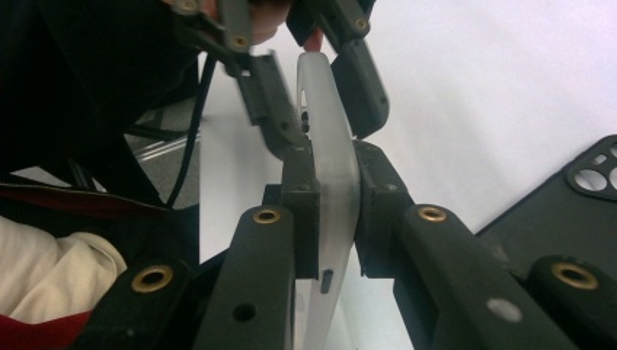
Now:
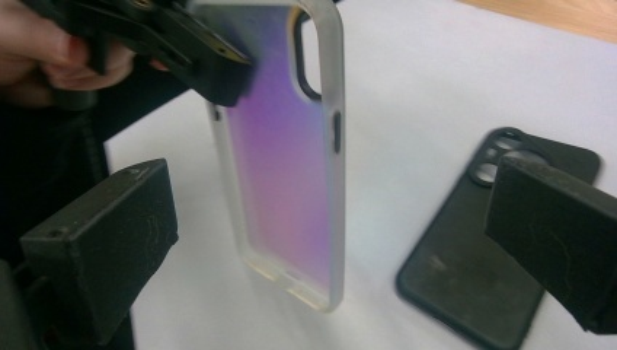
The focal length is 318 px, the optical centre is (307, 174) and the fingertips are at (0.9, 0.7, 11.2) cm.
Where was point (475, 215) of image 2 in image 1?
[557, 218]
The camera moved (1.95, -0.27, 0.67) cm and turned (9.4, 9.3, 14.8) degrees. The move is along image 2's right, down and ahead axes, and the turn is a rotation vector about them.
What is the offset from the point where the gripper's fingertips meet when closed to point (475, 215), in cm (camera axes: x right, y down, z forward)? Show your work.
Same point in image 1: (557, 218)
Lens distortion: small, but there's too little parallax to triangulate reliably
Depth: about 22.4 cm
Right of the camera = (x - centre x) * depth / focal length = (475 - 307) * 22.4 / 318 = 11.8 cm
Down from the camera = (y - centre y) * depth / focal length = (215 - 174) * 22.4 / 318 = 2.9 cm
Offset = (right, down, depth) - fingertips = (11.8, 2.9, 22.4) - (0.9, 0.7, 11.2) = (10.9, 2.2, 11.2) cm
If I closed now, would that point be between the fingertips? no
